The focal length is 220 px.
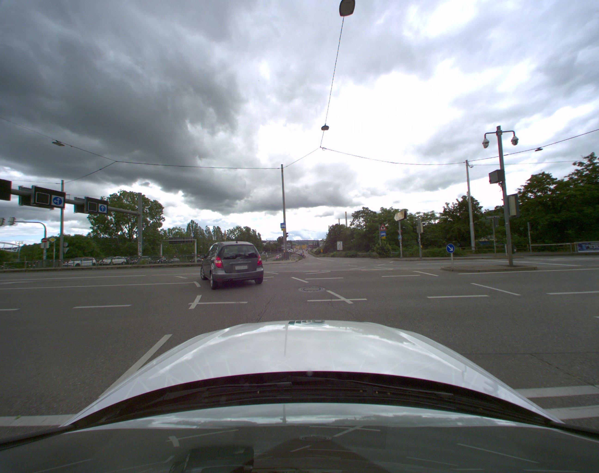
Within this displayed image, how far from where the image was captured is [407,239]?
33.8 m

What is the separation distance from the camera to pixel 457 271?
9.27 meters

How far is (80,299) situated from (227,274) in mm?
4324

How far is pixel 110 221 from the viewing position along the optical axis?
5563 cm

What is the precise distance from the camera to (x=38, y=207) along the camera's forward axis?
1584 cm

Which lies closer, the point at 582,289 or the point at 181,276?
the point at 582,289

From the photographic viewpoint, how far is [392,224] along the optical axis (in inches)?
1365

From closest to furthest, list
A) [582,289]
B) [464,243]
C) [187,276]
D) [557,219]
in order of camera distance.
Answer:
1. [582,289]
2. [187,276]
3. [557,219]
4. [464,243]

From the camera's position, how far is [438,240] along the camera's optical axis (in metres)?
29.9

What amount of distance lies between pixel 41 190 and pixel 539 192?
1887 inches

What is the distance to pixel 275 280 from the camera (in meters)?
8.70

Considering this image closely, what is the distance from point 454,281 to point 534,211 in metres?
30.3

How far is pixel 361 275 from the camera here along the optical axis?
9.15 meters

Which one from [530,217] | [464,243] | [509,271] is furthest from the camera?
[464,243]

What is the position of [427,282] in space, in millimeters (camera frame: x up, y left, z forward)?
(-1516, -4040, 7337)

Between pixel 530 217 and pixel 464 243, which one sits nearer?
pixel 530 217

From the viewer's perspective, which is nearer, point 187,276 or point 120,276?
point 187,276

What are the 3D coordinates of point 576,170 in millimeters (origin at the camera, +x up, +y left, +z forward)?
(7448, -31706, 26084)

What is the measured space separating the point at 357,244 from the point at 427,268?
36020mm

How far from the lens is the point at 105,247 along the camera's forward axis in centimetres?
6036

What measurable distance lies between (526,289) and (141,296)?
428 inches

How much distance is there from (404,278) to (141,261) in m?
22.9

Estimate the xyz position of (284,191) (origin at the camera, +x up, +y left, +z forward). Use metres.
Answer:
(5.39, 2.42, 28.25)
